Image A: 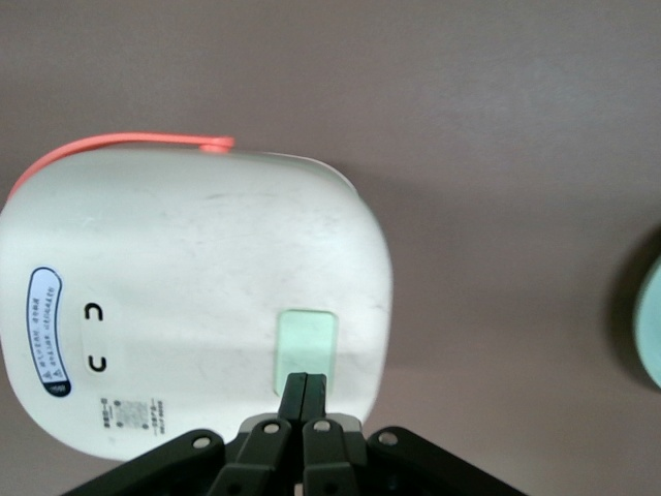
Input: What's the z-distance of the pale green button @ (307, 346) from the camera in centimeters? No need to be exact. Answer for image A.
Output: 18 centimeters.
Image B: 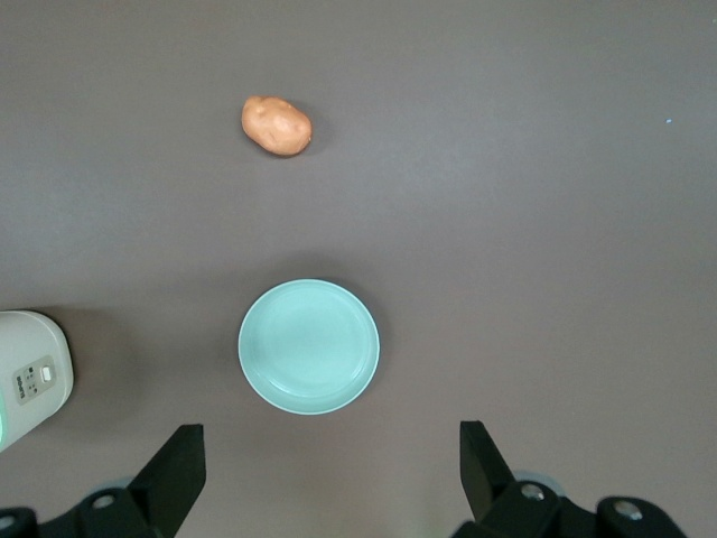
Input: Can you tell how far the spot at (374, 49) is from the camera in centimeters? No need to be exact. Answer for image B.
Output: 58 centimeters.
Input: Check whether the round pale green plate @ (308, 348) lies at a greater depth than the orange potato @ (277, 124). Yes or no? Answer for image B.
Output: Yes.
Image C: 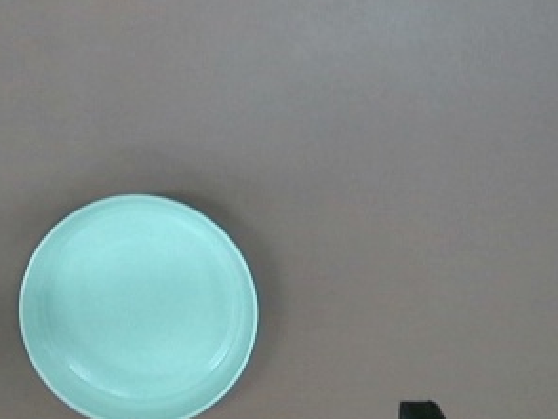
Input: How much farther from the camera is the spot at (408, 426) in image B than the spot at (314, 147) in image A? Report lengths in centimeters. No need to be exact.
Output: 33 centimeters.
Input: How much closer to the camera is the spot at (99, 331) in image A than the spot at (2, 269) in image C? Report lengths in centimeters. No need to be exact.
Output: 46 centimeters.
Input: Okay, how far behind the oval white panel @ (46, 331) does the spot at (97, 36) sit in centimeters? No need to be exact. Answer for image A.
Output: 14 centimeters.
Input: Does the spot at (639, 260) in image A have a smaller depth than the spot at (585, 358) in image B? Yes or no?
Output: Yes.
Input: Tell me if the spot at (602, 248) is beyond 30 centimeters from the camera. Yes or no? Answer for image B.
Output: Yes.
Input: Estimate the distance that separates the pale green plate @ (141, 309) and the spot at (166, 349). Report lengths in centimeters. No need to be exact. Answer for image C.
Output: 4 centimeters.
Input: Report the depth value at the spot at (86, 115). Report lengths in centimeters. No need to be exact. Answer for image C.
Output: 61 centimeters.
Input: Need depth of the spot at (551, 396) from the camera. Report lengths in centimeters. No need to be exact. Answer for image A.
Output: 39 centimeters.
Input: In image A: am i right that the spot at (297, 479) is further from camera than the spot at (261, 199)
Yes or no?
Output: No.
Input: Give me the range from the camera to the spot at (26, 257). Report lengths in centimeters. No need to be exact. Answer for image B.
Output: 61 centimeters.
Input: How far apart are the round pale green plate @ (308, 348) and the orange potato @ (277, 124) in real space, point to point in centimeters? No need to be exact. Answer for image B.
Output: 31 centimeters.
